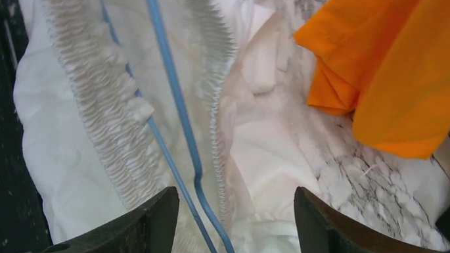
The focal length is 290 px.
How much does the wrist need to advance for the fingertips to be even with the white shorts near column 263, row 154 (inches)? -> ~4.4 in
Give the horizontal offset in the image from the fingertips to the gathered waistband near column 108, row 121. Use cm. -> 7.7 cm left
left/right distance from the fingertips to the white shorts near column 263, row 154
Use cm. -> 2.2 cm right
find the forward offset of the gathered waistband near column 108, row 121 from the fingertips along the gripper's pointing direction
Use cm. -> ~4.3 cm
